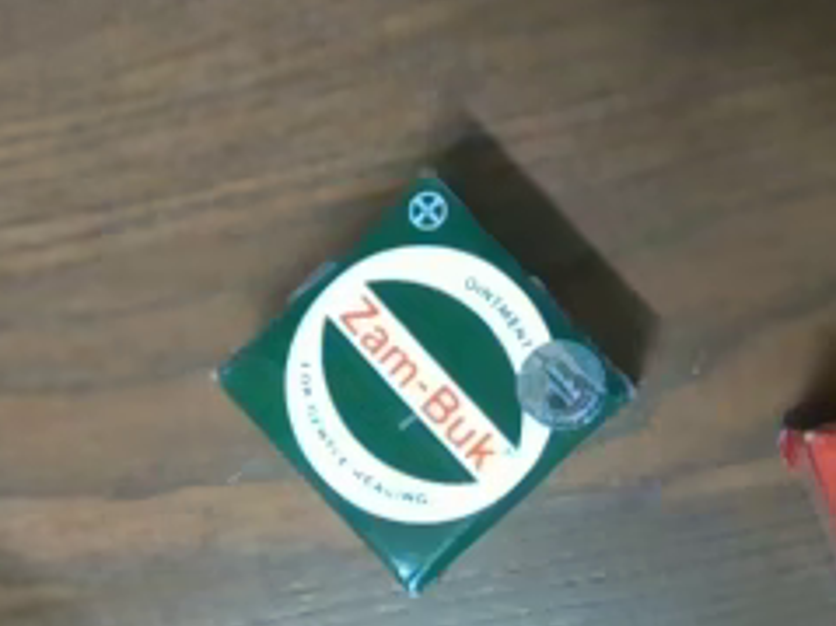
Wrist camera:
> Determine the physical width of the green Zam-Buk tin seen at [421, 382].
It's about 6.1 cm across.
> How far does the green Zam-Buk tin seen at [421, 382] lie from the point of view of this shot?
It's about 23.0 cm away.
